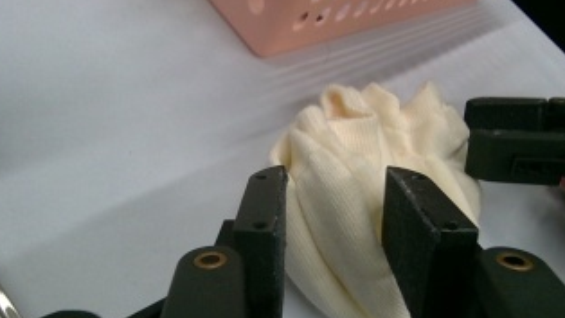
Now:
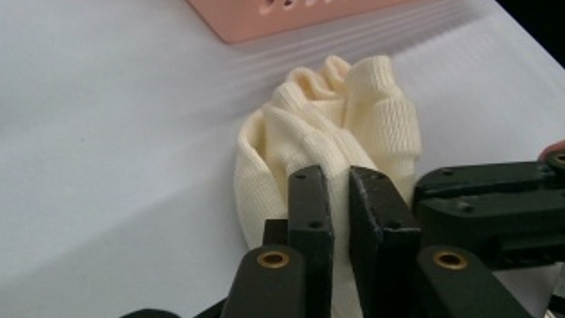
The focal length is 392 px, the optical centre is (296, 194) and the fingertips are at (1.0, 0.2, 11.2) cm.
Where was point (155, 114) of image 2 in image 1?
[193, 128]
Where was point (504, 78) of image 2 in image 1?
[527, 87]
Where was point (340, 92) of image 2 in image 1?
[374, 108]
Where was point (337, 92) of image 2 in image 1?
[369, 109]
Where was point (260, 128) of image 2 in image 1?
[287, 147]
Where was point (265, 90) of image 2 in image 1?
[295, 105]
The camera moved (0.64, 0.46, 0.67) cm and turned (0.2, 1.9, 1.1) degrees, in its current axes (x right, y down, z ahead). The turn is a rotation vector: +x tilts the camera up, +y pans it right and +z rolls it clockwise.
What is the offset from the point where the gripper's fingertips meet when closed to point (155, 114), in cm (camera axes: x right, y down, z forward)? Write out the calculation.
Match in image 1: (193, 128)
Lens distortion: small
Corrected for the turn = (193, 128) rotated by (-0.2, -1.9, -1.1) degrees = (178, 131)
Shift in x = 178 - 155 = 23 px
Pixels from centre = 178 - 296 = -118 px
Depth = (focal length * move right - pixels from centre * move ahead) / shift = (392 * 0.64 - (-118) * 0.67) / 23 = (250.88 - (-79.06)) / 23 = 329.94 / 23 = 14.3 cm
Right of the camera = (x - centre x) * depth / focal length = (155 - 296) * 14.3 / 392 = -5.1 cm
Down from the camera = (y - centre y) * depth / focal length = (114 - 194) * 14.3 / 392 = -2.9 cm
From the fingertips = (right, down, depth) - fingertips = (-5.1, -2.9, 14.3) - (1.0, 0.2, 11.2) = (-6.1, -3.1, 3.1) cm
Would closing now pinch that exact spot? no
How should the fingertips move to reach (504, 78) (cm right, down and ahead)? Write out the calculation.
Match in image 1: (527, 87)
Lens distortion: small
Corrected for the turn = (527, 87) rotated by (-0.2, -1.9, -1.1) degrees = (508, 86)
Shift in y = 86 - 78 = 8 px, too small to triangulate
Estimated depth ≈ 29.4 cm
Right of the camera = (x - centre x) * depth / focal length = (504 - 296) * 29.4 / 392 = 15.6 cm
Down from the camera = (y - centre y) * depth / focal length = (78 - 194) * 29.4 / 392 = -8.7 cm
From the fingertips = (right, down, depth) - fingertips = (15.6, -8.7, 29.4) - (1.0, 0.2, 11.2) = (14.6, -8.9, 18.2) cm
Would closing now pinch that exact spot? no
